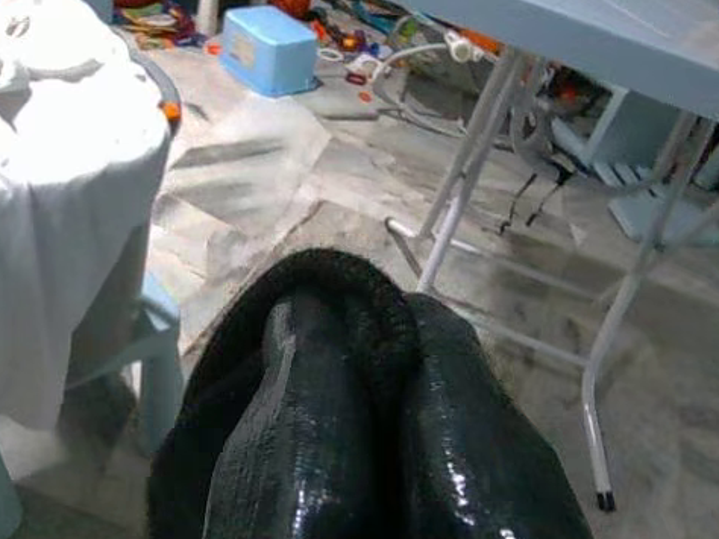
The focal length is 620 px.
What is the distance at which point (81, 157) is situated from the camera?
475mm

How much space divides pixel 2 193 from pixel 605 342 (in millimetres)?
987

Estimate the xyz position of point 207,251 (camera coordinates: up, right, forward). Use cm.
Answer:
(3.8, -32.2, 129.5)

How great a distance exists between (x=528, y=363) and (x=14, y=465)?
0.95m

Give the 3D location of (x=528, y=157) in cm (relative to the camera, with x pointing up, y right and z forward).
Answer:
(19.1, 28.7, 107.7)

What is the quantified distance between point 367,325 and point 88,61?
0.57 meters

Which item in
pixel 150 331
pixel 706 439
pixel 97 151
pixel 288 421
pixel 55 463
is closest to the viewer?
pixel 288 421

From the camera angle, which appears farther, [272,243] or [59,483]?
[272,243]

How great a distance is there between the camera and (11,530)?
79.8 centimetres

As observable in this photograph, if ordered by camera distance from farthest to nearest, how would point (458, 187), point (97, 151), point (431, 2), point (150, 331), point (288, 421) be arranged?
point (458, 187) > point (150, 331) > point (431, 2) > point (97, 151) > point (288, 421)

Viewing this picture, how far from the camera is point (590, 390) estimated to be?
1124mm

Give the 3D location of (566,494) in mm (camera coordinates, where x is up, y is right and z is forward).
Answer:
(-23, 21, 63)

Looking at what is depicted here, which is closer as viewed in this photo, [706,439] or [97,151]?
[97,151]

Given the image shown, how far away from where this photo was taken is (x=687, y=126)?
3.363ft

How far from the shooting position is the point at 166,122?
1.792 ft

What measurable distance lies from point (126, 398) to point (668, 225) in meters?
0.95

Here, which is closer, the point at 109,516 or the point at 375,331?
the point at 375,331

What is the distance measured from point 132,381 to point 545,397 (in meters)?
0.77

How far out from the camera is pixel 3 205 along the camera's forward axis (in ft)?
1.43

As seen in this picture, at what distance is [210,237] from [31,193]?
88.7cm

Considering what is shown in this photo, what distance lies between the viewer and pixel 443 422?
0.206 feet

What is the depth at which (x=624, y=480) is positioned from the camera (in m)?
1.13

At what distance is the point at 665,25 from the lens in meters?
0.62
